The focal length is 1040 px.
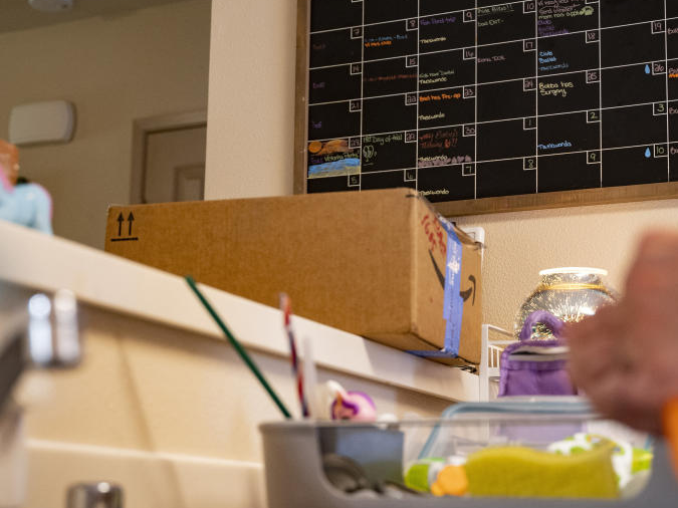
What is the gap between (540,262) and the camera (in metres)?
1.97

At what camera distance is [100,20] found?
3697mm

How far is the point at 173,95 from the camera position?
3561 mm

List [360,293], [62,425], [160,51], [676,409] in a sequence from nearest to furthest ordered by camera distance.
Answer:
1. [676,409]
2. [62,425]
3. [360,293]
4. [160,51]

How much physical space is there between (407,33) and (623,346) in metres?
1.87

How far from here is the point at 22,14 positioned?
3676mm

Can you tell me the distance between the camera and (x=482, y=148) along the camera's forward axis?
6.79 feet

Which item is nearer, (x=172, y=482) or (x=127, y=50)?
(x=172, y=482)

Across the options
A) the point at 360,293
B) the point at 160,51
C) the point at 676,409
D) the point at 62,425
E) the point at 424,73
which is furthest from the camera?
the point at 160,51

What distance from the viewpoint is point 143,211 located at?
1.42 m

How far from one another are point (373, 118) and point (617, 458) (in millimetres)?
1415

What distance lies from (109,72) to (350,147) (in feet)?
5.79

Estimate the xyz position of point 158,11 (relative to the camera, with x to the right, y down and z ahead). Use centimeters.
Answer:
(-63, -85, 361)

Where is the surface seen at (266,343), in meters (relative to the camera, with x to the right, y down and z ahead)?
(-0.07, 0.08, 0.96)

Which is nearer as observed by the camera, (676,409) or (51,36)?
(676,409)

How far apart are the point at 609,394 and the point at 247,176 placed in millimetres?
1857

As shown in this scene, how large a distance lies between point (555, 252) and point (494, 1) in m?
0.54

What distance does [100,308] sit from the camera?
75 cm

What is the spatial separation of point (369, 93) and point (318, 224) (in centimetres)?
93

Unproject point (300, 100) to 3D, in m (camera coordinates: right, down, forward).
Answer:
(-0.08, -0.32, 2.19)

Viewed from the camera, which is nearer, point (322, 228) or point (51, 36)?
point (322, 228)

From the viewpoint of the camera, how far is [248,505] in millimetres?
921

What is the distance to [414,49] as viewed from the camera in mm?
2171
